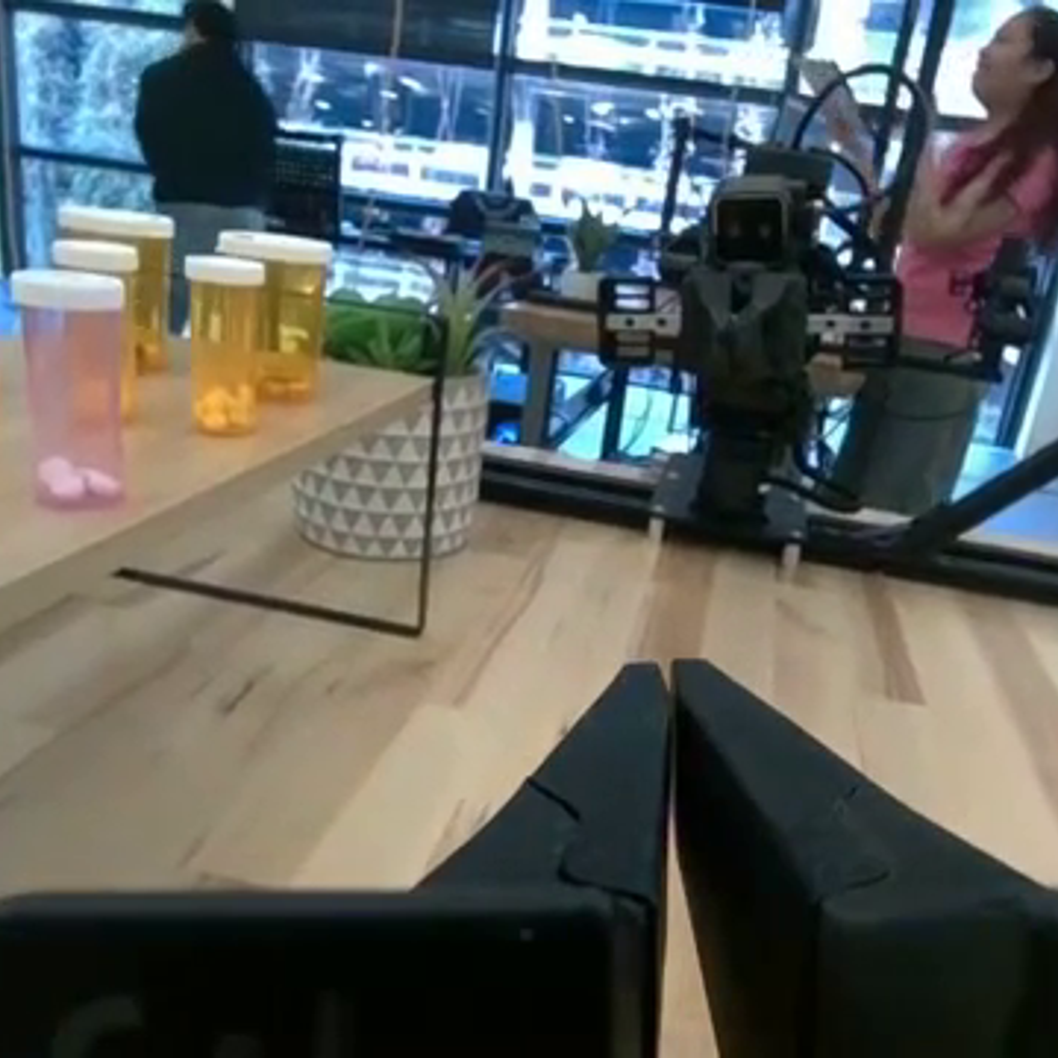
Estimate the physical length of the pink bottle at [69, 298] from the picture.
6.2 centimetres
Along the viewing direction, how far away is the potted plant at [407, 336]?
62.3 centimetres
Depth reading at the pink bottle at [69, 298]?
23.8 centimetres
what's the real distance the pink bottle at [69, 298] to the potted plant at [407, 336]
39.2 centimetres
